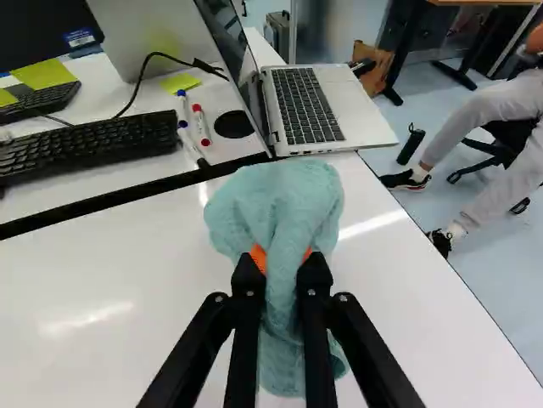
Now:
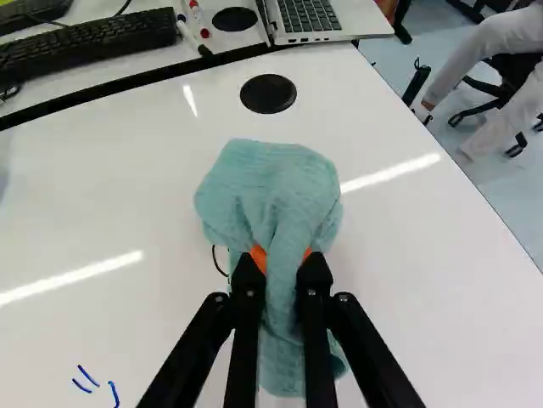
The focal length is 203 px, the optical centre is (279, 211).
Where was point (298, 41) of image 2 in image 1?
[300, 153]
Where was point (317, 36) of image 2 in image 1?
[320, 147]
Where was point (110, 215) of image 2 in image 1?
[74, 392]
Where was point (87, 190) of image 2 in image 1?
[53, 350]
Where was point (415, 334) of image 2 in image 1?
out of view
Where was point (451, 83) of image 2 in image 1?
[448, 147]
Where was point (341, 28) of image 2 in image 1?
[344, 138]
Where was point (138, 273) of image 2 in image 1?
out of view
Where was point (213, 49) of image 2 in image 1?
[212, 161]
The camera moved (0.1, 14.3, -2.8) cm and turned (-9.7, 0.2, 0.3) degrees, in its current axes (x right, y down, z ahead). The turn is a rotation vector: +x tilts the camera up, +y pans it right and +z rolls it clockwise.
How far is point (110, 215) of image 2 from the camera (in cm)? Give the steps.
Same point in image 1: (74, 392)
Lens distortion: too large to triangulate
Estimated depth ≈ 24.6 cm
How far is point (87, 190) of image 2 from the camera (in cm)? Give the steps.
Same point in image 1: (53, 350)
Lens distortion: too large to triangulate
Estimated depth ≈ 25.9 cm
